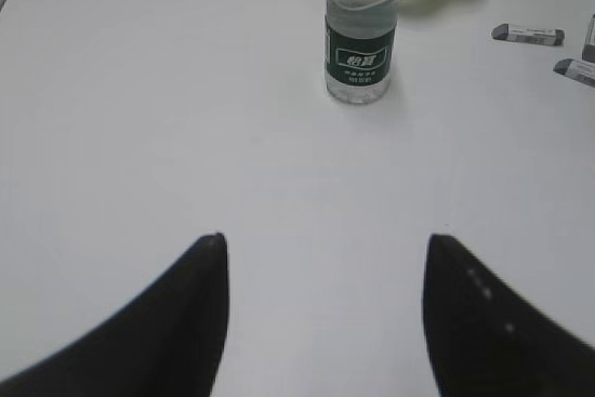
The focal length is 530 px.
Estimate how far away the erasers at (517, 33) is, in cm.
49.2
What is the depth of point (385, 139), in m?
0.45
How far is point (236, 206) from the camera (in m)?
0.41
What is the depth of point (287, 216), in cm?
40.2
